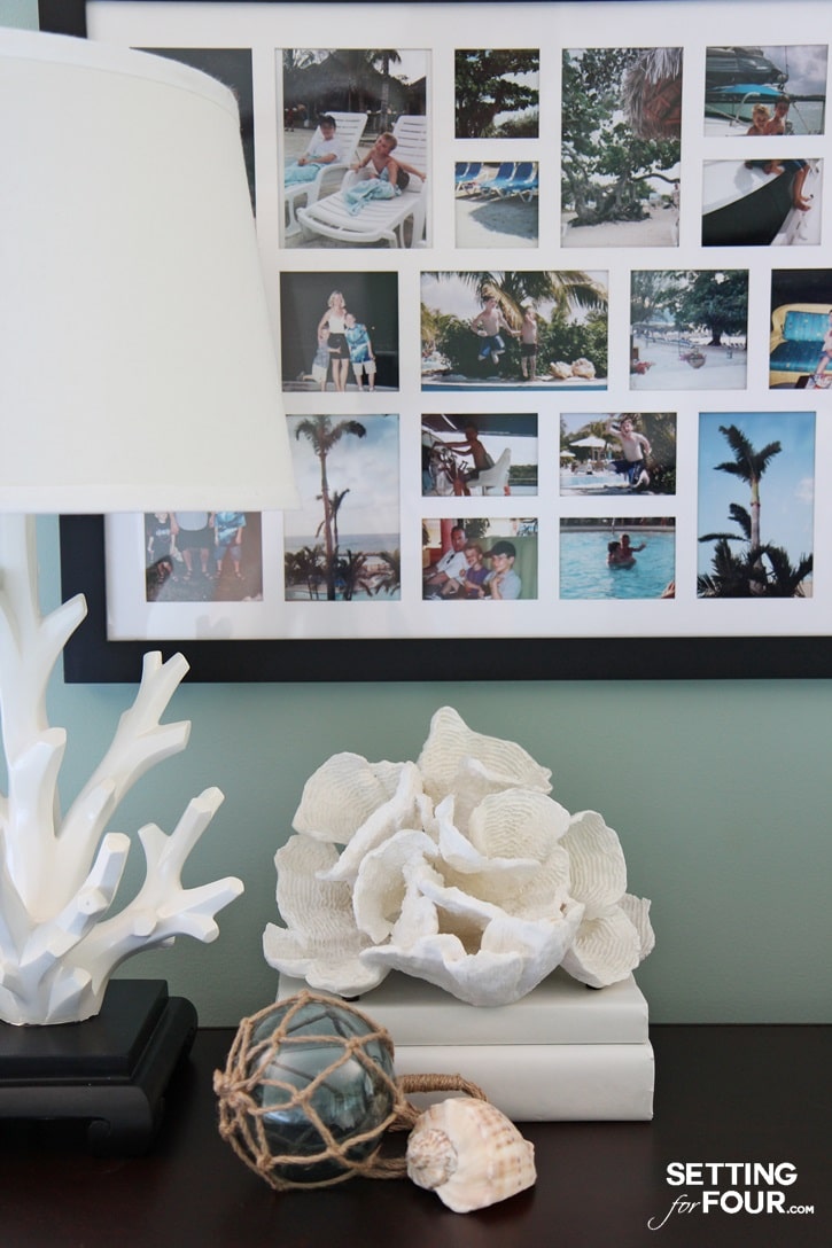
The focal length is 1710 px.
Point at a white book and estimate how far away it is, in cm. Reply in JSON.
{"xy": [504, 1022], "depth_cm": 119.4}
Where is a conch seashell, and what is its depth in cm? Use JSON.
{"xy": [468, 1154], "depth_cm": 109.9}
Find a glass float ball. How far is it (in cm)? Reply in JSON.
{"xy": [328, 1097], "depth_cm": 108.9}
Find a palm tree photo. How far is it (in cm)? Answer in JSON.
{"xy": [746, 540], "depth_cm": 135.4}
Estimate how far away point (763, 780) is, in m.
1.385
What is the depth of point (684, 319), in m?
1.335
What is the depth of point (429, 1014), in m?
1.193
